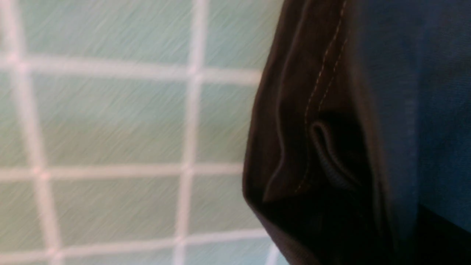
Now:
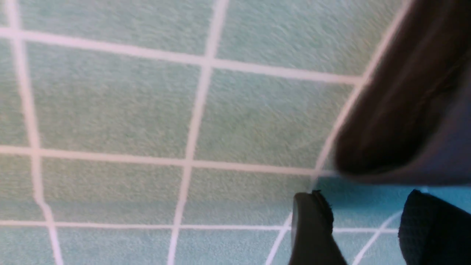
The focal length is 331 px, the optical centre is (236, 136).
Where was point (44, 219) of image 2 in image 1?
out of view
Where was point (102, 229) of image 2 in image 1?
out of view
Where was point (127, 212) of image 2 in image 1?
out of view
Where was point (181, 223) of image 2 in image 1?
out of view
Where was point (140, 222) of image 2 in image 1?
out of view
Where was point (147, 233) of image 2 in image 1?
out of view
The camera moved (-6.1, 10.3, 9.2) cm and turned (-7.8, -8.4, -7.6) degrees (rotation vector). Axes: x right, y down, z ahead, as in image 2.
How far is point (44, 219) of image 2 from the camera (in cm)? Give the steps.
Match in image 1: out of view, so can't triangulate
Estimated depth ≈ 12.9 cm
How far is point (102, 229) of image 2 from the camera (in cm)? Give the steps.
Match in image 1: out of view, so can't triangulate
Estimated depth ≈ 13.8 cm
